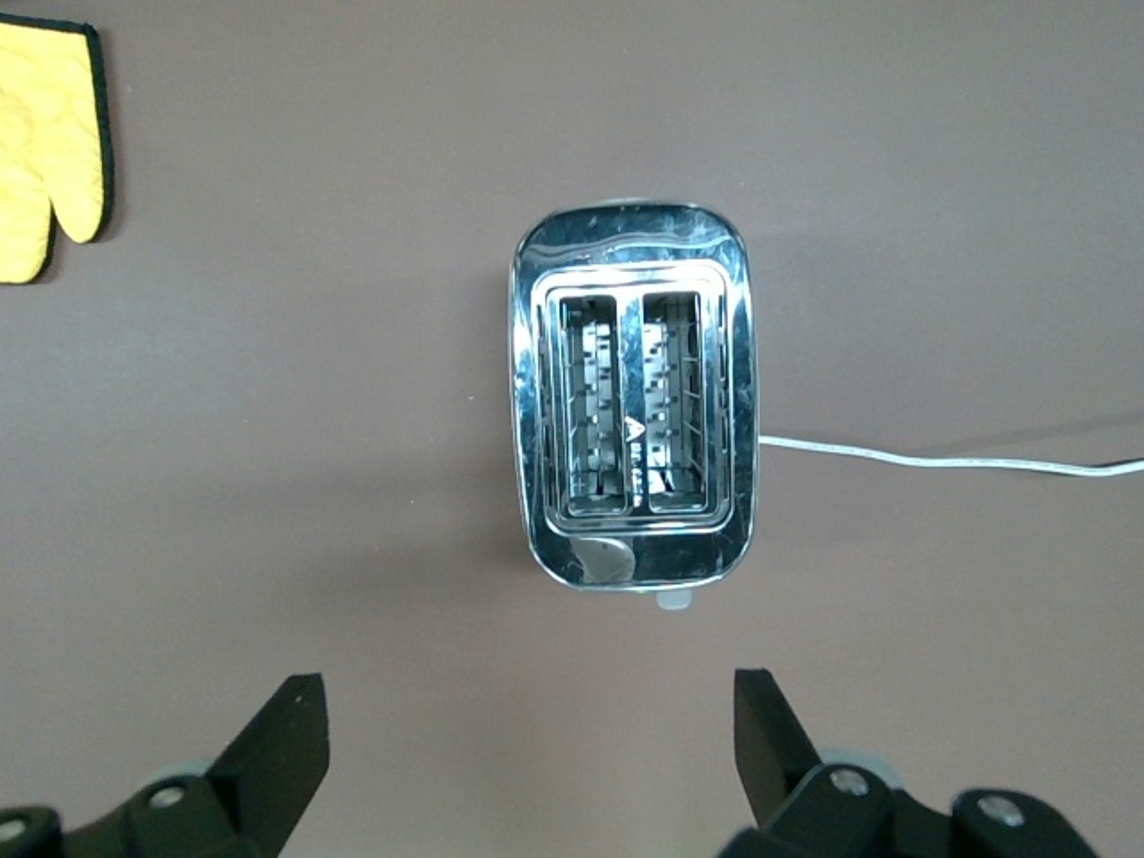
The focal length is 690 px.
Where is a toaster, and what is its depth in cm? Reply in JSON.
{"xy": [633, 397], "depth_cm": 43.6}
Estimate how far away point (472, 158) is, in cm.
60.1
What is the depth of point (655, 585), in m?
0.451
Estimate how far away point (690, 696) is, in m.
0.646
